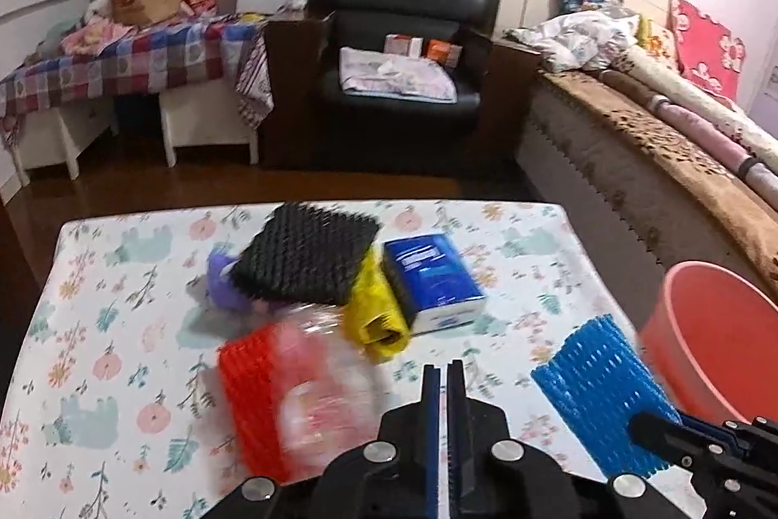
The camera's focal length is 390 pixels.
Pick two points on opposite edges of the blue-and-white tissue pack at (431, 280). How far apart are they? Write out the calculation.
Physical size ≈ 7.4 cm
Edges: (412, 237), (453, 326)
Size in the image = √((453 − 412)² + (326 − 237)²) = 98 px
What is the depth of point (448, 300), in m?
0.261
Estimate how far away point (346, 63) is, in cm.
114.7
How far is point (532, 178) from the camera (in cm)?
132.4
